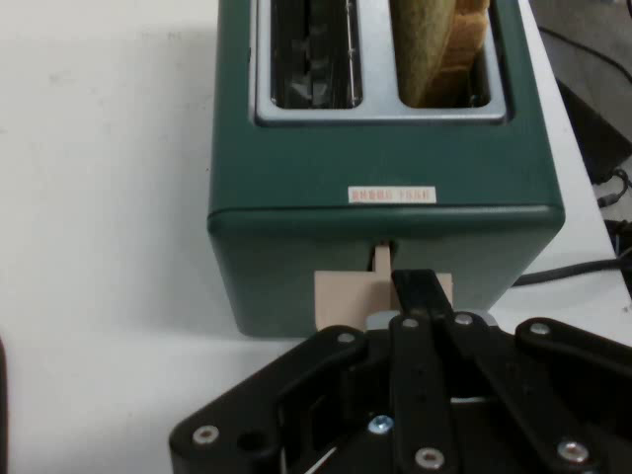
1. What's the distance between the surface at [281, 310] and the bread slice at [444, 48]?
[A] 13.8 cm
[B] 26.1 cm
[A] 13.8 cm
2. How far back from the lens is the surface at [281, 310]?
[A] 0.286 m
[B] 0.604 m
[A] 0.286 m
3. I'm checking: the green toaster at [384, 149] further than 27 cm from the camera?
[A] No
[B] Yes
[A] No
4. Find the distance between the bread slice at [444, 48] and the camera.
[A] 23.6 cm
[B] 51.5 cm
[A] 23.6 cm
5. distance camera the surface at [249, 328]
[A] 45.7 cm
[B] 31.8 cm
[B] 31.8 cm
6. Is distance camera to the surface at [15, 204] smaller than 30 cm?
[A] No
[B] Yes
[A] No
